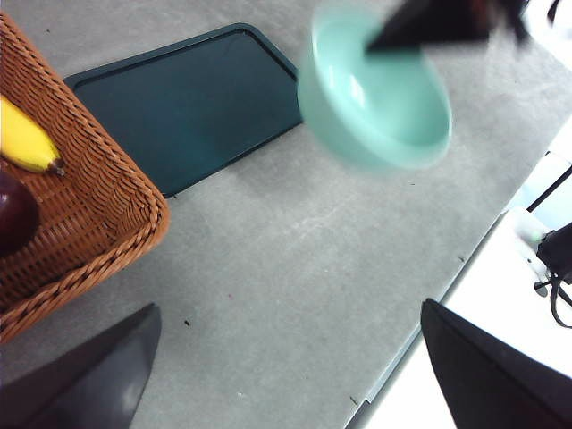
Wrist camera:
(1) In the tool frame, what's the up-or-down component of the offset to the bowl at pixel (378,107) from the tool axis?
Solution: up: 3.2 cm
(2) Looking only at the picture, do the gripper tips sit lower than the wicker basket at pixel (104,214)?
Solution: yes
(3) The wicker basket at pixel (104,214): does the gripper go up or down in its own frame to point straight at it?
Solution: down
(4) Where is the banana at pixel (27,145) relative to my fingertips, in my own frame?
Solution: left: 20.6 cm, up: 1.1 cm, forward: 20.9 cm
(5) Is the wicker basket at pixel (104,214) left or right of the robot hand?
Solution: left
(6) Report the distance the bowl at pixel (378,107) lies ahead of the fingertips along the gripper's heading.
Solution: 28.9 cm
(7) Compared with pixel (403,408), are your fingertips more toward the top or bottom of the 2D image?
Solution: top
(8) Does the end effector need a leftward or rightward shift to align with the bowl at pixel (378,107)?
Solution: right
